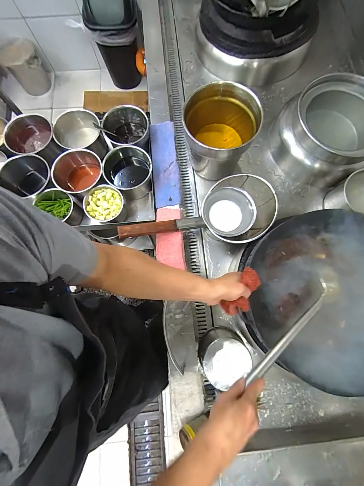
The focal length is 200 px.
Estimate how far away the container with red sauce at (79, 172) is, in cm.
69.1
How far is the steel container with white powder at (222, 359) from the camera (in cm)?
60.4
